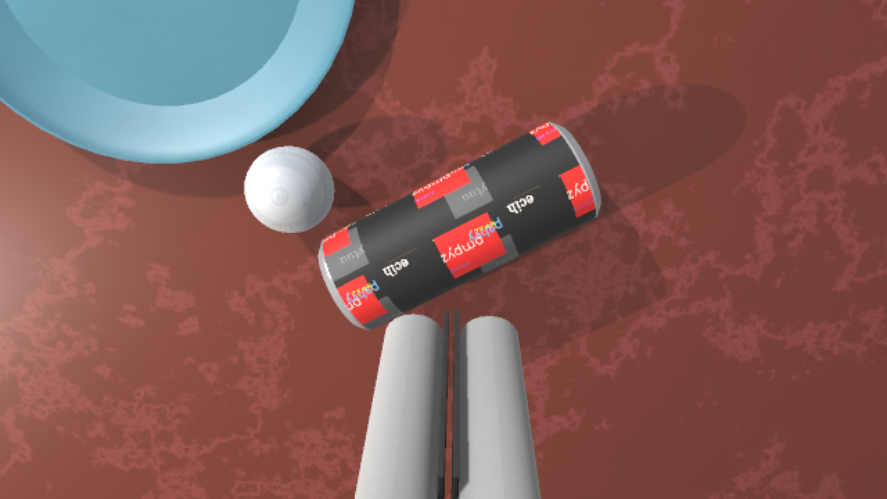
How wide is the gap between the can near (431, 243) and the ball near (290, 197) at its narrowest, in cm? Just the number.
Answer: 0.8
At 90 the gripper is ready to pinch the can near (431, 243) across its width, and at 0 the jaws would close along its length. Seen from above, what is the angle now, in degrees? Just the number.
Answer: 28
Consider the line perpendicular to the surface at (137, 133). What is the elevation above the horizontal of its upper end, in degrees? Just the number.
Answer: 67
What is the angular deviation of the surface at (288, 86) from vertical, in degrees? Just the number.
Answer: 66
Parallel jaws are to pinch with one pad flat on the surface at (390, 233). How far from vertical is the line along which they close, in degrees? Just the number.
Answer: 41
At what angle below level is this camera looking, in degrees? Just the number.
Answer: 75
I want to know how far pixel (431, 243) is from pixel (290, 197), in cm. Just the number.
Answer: 6.8
